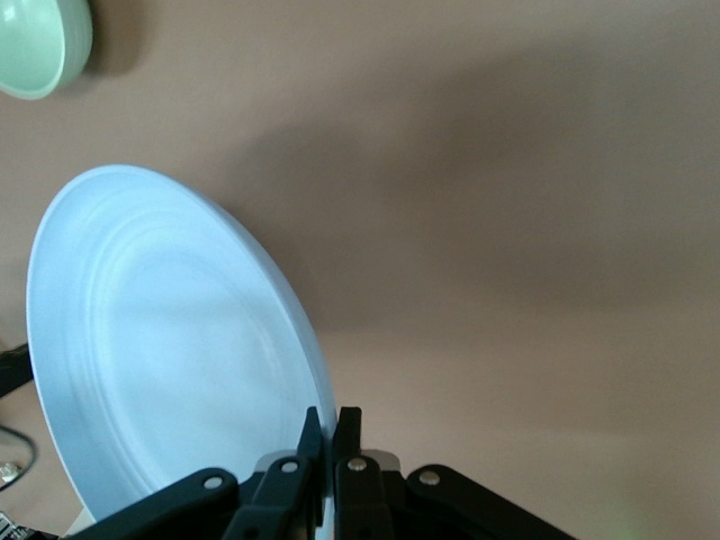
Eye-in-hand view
how far is it the surface at (263, 477) to the surface at (588, 343)
[millimeters] Answer: 345 mm
how far away is the surface at (263, 477) from the camera in this shot
[millimeters] Answer: 115 mm
Which is farther out, the surface at (377, 146) or the surface at (182, 360)? Answer: the surface at (377, 146)
Who's closer to the camera, the surface at (170, 313) or the surface at (675, 212)? Answer: the surface at (170, 313)
how far away is the surface at (588, 343) from the camera in this shot
[millimeters] Answer: 378 mm
